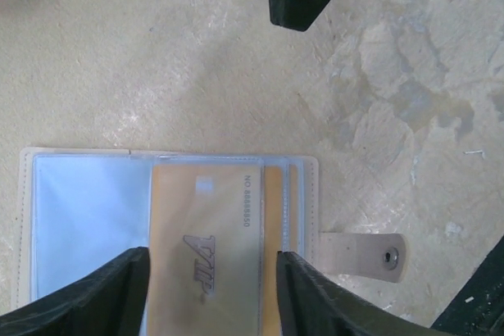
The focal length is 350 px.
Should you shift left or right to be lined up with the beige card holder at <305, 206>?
The answer is right.
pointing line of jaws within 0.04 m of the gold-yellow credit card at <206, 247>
Yes.
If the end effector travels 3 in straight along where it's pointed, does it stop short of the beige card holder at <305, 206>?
No.
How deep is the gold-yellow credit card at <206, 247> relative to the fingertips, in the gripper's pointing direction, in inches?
It's 0.7 in.
